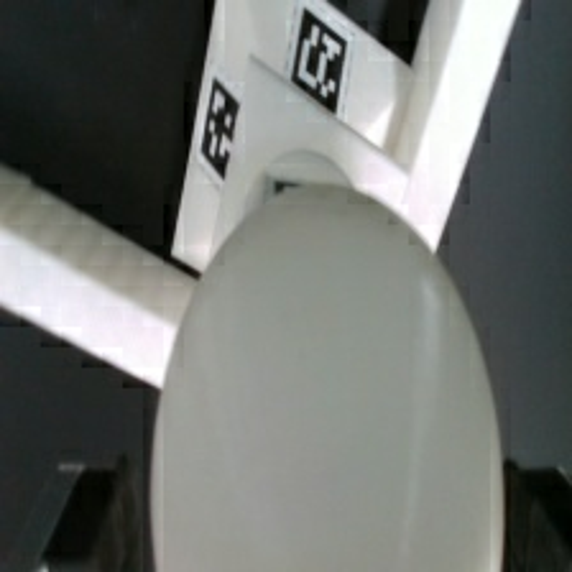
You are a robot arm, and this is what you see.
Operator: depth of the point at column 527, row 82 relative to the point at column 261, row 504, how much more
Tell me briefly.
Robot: My estimate is 12.6 cm.
